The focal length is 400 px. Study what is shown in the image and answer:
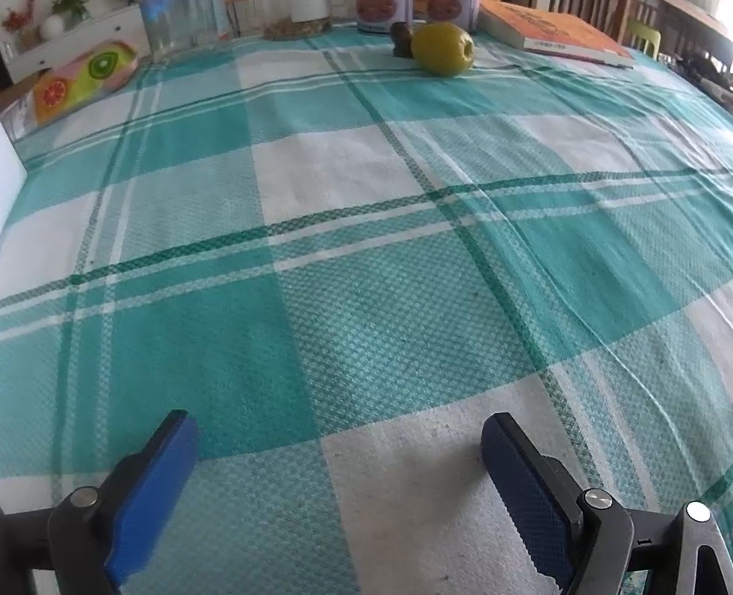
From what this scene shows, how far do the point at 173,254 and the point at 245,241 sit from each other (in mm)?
34

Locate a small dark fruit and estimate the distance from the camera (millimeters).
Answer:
[403, 38], 291 millimeters

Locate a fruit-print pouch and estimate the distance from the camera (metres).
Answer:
(82, 79), 0.273 metres

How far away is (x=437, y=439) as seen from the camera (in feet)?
0.379

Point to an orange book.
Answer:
(553, 34)

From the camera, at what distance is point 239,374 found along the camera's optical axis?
0.128 meters

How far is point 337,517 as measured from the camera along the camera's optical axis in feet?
0.332

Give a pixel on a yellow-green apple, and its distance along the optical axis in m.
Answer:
(442, 49), 0.263 m

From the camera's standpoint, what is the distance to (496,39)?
1.236ft

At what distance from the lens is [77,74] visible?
0.886ft

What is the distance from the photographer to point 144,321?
14.0 centimetres

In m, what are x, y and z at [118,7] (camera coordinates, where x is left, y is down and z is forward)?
(1.564, -1.933, 1.675)

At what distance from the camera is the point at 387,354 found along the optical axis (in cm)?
13.4

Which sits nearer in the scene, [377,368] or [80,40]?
[377,368]

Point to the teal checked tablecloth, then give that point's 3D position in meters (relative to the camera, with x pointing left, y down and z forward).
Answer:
(342, 281), at (0.009, -0.006, 0.152)

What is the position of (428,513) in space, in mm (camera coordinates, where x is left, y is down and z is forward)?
(-19, 62, 101)

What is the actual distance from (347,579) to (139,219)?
187mm

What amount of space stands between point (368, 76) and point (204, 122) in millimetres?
132

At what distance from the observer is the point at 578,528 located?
6.3cm

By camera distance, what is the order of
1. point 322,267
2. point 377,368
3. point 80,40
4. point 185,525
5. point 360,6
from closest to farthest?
point 185,525 → point 377,368 → point 322,267 → point 360,6 → point 80,40

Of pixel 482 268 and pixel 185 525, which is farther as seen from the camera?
pixel 482 268

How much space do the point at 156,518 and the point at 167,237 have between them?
0.132 metres
